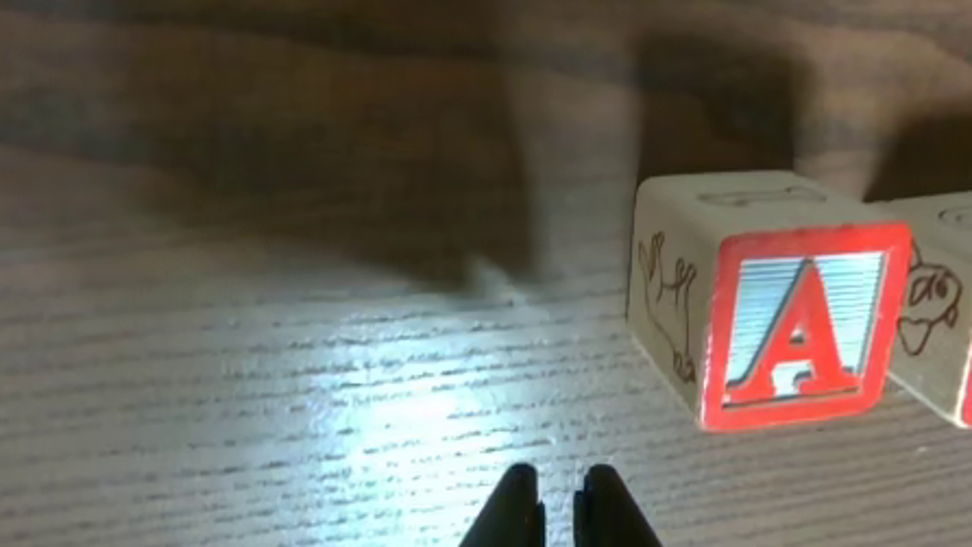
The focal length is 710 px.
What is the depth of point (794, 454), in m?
0.146
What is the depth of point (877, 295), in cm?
9.9
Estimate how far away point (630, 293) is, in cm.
12.3
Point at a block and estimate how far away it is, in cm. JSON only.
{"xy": [770, 262], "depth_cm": 9.3}
